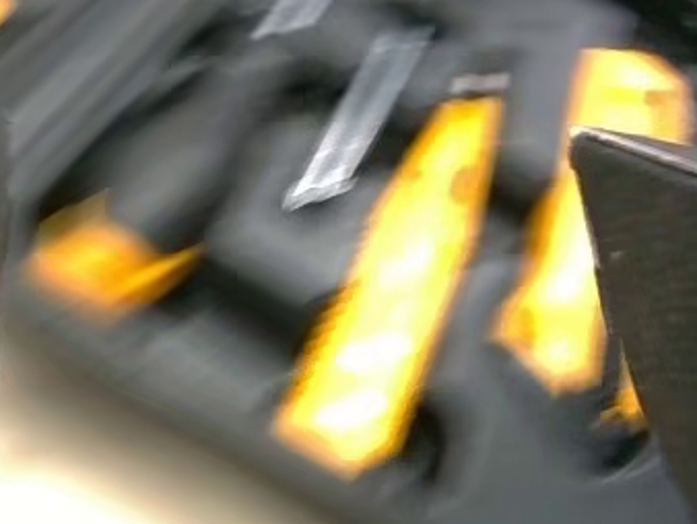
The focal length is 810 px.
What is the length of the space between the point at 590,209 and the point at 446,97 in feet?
0.449

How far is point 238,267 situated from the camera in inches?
6.58

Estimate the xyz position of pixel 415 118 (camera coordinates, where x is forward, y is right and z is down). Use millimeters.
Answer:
(222, 17, -39)

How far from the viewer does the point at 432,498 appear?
15.7 cm

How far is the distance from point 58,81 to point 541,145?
13.1cm

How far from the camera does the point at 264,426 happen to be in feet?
0.495

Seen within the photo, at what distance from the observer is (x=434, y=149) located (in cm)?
21.9

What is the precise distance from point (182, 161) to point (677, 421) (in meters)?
0.117

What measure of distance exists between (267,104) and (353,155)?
1.01 inches

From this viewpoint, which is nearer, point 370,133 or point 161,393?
point 161,393

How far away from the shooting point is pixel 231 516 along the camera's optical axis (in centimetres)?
14.9

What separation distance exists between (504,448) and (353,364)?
0.034m

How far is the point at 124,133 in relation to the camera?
173 mm

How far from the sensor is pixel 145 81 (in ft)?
0.606

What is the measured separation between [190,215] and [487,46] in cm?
12.8

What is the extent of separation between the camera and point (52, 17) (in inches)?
7.37

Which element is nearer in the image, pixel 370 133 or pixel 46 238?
pixel 46 238

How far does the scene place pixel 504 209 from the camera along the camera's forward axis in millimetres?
219

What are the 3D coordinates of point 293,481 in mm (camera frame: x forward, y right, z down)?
(150, -10, 40)

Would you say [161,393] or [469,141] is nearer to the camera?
[161,393]

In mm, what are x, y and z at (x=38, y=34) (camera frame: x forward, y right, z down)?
(182, -74, -54)
